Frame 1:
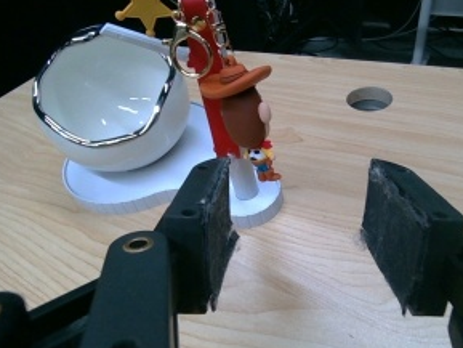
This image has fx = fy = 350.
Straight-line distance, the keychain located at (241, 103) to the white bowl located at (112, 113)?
roughly 23.3 centimetres

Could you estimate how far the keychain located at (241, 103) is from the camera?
roughly 18.4 centimetres

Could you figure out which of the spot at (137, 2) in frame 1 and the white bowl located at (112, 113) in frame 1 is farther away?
the white bowl located at (112, 113) in frame 1

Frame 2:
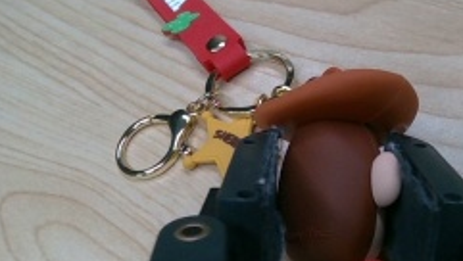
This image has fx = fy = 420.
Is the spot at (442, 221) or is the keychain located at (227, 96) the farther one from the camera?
the keychain located at (227, 96)

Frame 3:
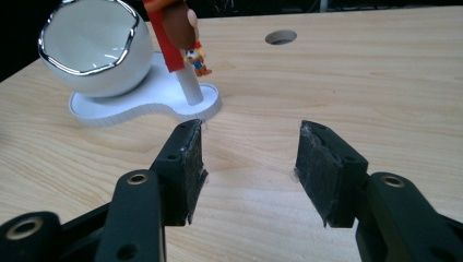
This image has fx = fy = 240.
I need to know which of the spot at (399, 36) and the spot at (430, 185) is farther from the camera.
the spot at (399, 36)

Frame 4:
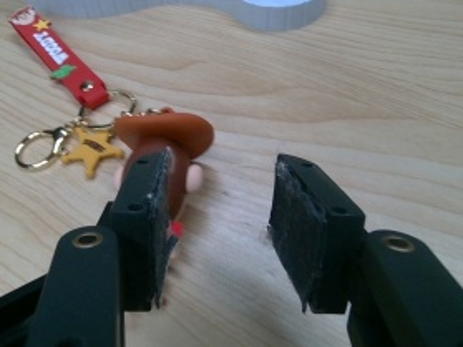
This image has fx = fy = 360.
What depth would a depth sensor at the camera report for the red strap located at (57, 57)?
roughly 19.8 centimetres

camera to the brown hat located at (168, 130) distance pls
roughly 12.6 centimetres

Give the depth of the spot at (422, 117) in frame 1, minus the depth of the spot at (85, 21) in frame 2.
13.4 centimetres

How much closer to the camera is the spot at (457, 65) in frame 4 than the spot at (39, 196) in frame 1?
18.9 centimetres

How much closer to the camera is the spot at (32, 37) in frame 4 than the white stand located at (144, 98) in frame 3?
10.4 centimetres

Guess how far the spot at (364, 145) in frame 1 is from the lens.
roughly 32.3 centimetres

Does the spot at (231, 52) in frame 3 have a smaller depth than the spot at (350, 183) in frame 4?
no

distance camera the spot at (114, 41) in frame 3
roughly 35.1 centimetres

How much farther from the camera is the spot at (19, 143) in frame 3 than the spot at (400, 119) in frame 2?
23.5 centimetres

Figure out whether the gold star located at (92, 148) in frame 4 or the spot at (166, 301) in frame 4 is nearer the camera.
the spot at (166, 301) in frame 4

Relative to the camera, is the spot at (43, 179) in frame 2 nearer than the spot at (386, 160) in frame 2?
no

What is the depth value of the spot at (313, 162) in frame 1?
roughly 32.1 centimetres

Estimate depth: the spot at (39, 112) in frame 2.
roughly 17.2 centimetres

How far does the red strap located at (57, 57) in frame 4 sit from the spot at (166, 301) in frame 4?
roughly 15.4 centimetres

